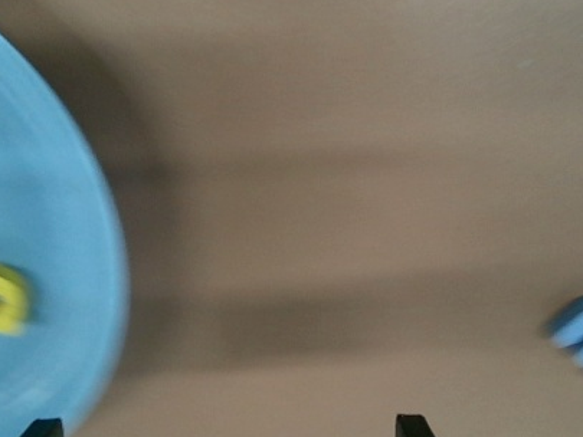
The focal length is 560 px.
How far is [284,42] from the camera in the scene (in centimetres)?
17.5

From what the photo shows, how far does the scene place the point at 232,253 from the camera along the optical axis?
7.90 inches

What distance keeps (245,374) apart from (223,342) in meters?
0.017

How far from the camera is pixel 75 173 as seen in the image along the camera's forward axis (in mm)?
175

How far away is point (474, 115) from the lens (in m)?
0.187

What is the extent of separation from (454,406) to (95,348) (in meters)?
0.144

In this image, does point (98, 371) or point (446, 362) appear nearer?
point (98, 371)

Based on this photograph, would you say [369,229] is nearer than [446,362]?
Yes

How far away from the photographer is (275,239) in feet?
0.654

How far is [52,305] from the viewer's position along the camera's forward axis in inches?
7.80

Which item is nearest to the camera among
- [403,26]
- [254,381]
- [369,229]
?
[403,26]

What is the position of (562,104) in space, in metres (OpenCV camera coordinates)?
(0.089, -0.038, 0.187)

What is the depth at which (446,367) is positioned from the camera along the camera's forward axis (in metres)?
0.223

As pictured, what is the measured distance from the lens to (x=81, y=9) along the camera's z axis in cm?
16.8

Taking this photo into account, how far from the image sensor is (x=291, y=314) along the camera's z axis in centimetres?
21.1

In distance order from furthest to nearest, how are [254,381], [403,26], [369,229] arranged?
[254,381], [369,229], [403,26]

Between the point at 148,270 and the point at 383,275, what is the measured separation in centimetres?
8.6

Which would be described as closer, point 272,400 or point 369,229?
point 369,229

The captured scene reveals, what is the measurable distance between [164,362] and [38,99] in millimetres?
110

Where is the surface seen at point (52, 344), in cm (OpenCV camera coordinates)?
(-8.8, 4.7, 20.2)

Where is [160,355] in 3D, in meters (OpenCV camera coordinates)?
(-0.051, 0.054, 0.215)

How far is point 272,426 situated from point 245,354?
0.122 feet

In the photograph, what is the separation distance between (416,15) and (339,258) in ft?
0.281
